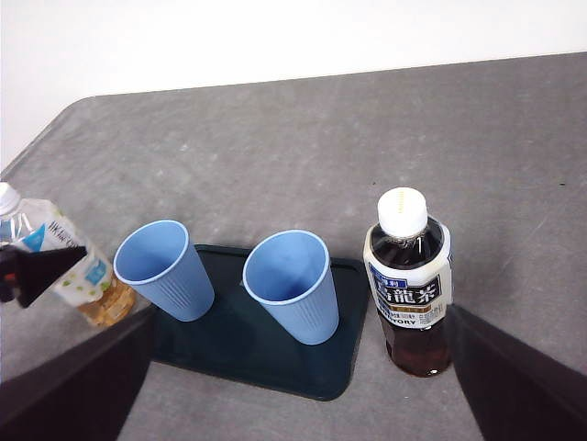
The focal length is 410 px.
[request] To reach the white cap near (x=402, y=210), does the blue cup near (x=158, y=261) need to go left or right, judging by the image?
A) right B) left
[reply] A)
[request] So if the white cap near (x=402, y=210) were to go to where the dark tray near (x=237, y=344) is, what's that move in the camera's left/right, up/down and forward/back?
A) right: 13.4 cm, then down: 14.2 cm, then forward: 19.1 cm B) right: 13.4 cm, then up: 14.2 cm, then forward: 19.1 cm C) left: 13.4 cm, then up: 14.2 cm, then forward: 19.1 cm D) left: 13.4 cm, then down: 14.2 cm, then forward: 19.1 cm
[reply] D)
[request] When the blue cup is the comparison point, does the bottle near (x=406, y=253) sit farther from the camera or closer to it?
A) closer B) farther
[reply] A)
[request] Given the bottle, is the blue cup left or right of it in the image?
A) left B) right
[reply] A)
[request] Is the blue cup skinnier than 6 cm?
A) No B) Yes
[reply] A)
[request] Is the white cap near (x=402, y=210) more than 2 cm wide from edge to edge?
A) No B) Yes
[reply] B)
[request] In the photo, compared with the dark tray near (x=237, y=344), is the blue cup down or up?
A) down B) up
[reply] B)
